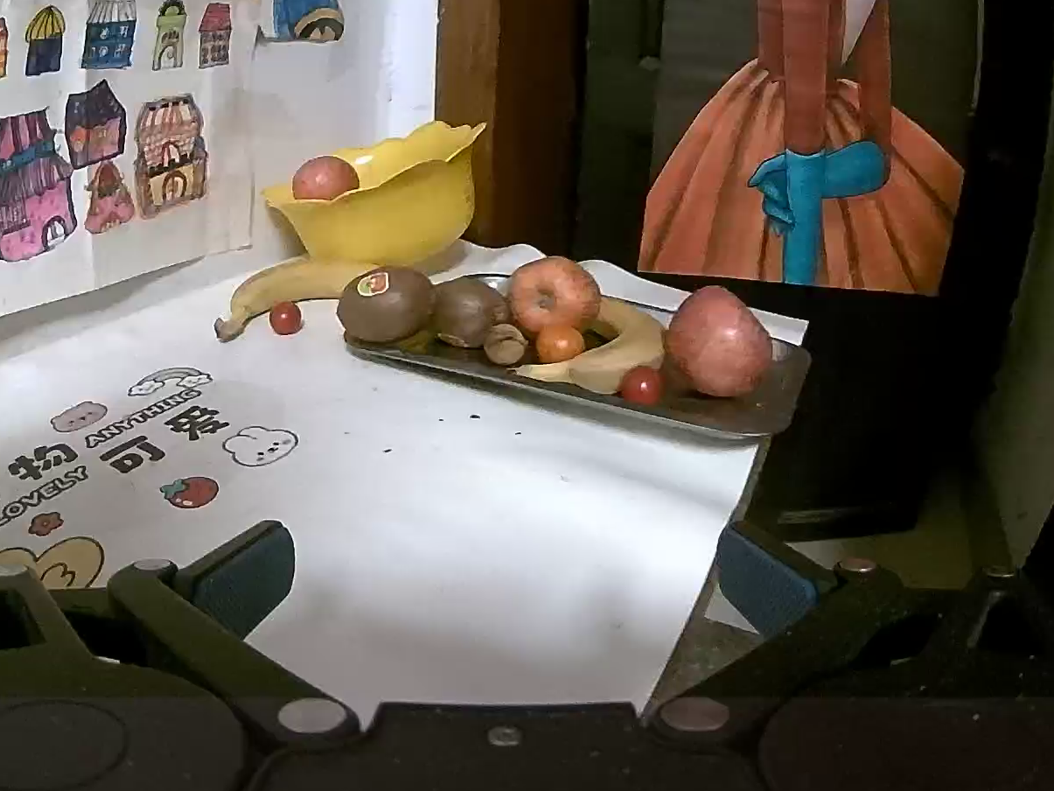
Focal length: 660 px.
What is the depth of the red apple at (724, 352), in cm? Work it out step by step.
Real span ≈ 6.9 cm
Opposite edges: (685, 300), (753, 389)
Span in pixels = sqrt((753 - 685)^2 + (389 - 300)^2) = 112 px
Distance from the camera = focal length * real span / span in pixels = 660 * 6.9 / 112 = 40.7 cm
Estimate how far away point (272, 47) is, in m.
0.563
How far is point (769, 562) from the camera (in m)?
0.103
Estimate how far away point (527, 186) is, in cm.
80.7
